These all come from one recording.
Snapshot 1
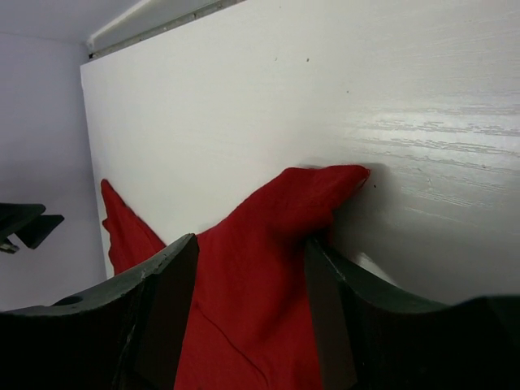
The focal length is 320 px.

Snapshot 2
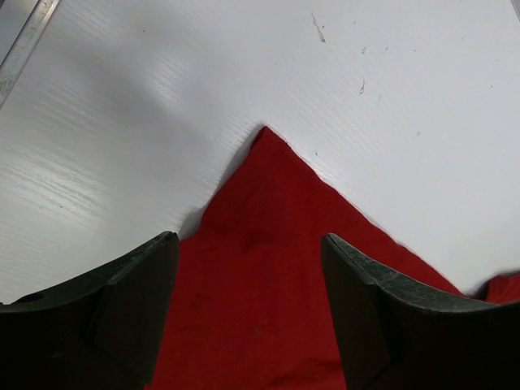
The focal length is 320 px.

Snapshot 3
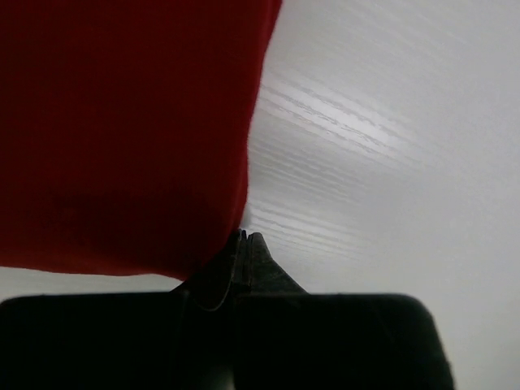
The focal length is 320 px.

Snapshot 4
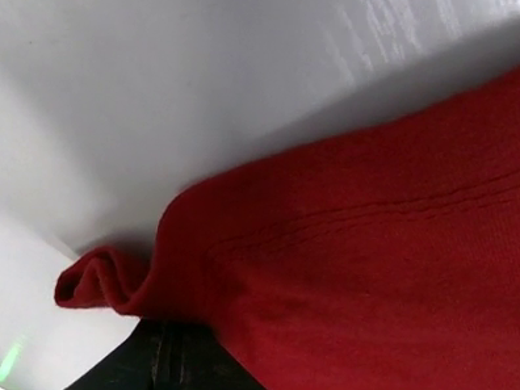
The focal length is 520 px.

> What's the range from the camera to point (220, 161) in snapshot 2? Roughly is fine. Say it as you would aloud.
Twenty-two centimetres.
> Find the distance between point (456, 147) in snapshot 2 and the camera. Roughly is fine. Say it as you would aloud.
Thirty centimetres.
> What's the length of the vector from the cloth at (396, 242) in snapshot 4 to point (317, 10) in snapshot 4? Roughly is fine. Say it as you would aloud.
Five centimetres.
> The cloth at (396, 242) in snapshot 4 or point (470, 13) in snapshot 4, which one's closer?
Point (470, 13) in snapshot 4.
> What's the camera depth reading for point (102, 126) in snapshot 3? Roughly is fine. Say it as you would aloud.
Twelve centimetres.
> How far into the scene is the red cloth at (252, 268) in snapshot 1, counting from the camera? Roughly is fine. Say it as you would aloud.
Nineteen centimetres.
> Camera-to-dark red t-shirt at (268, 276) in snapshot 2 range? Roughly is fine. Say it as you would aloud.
Twenty-seven centimetres.
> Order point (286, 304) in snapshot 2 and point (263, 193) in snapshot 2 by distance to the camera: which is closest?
Point (263, 193) in snapshot 2.
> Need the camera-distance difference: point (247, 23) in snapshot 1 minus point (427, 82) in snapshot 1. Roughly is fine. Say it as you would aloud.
Eight centimetres.
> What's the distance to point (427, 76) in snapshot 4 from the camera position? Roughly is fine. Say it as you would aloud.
Eight centimetres.
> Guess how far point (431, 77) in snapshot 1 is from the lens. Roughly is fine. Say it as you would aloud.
Eleven centimetres.
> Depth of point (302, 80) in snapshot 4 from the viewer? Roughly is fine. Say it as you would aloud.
Eight centimetres.
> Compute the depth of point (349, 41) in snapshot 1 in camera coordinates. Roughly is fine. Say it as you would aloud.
Thirteen centimetres.
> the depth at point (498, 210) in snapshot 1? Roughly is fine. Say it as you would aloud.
Ten centimetres.
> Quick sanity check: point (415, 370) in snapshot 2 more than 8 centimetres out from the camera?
No.
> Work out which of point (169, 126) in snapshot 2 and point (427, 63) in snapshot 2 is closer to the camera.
Point (169, 126) in snapshot 2.
